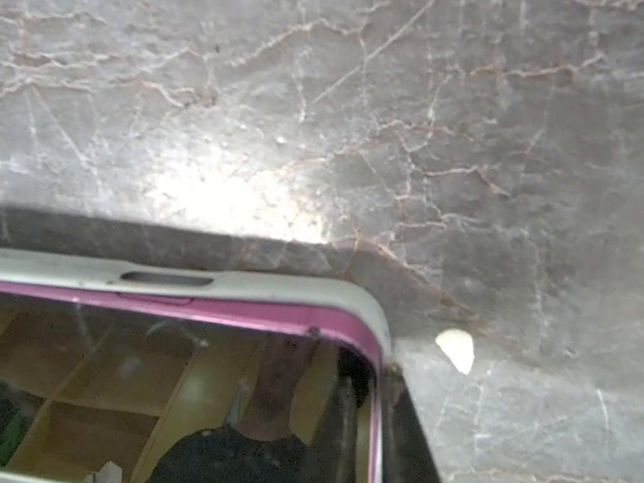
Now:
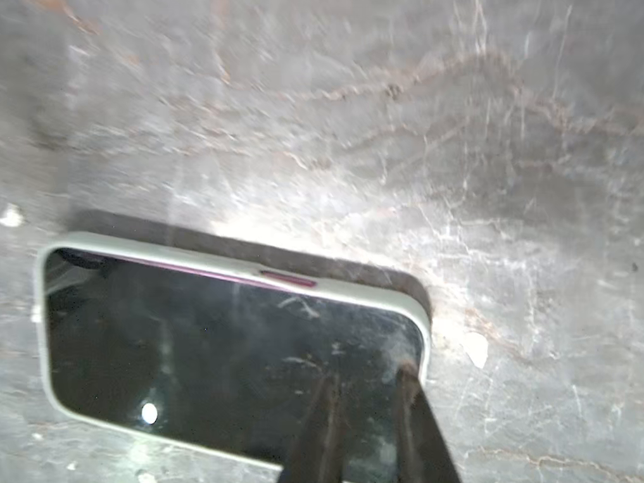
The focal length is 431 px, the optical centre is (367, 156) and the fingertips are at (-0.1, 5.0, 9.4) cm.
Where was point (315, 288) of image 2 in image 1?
[199, 304]
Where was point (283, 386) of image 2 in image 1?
[185, 426]
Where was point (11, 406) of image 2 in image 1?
out of view
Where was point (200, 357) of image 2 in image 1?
[64, 393]
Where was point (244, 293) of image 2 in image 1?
[93, 316]
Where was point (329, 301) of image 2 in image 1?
[220, 326]
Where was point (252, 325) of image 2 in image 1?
[118, 355]
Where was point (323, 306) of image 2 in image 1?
[213, 332]
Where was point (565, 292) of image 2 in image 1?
[588, 267]
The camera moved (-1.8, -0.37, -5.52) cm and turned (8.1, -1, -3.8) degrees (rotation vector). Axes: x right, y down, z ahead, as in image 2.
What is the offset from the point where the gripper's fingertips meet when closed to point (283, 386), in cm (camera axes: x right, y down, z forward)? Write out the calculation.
Same point in image 1: (185, 426)
Lens distortion: small
With the camera's turn undone = (185, 426) rotated by (-8.1, 1, 3.8) degrees = (154, 503)
Parallax in x = 154 - 283 = -129 px
Pixels from centre = 154 - 367 = -213 px
Depth = (focal length * move right - pixels from centre * move ahead) / parallax = (431 * (-1.8) - (-213) * (-5.52)) / (-129) = (-775.8 - 1175.76) / (-129) = -1951.56 / (-129) = 15.1 cm
Right of the camera ~ -3.0 cm
Down from the camera ~ 7.5 cm
From the fingertips = (right, down, depth) - fingertips = (-3.0, 7.5, 15.1) - (-0.1, 5.0, 9.4) = (-2.9, 2.5, 5.7) cm
Is that point where the fingertips would close? no
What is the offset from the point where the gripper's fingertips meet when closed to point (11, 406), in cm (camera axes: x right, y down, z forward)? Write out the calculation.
Same point in image 1: out of view, so can't triangulate
Depth by eye ~ 19.6 cm
Right of the camera ~ -16.3 cm
Down from the camera ~ 10.7 cm
From the fingertips = (right, down, depth) - fingertips = (-16.3, 10.7, 19.6) - (-0.1, 5.0, 9.4) = (-16.2, 5.7, 10.2) cm
Is that point where the fingertips would close? no
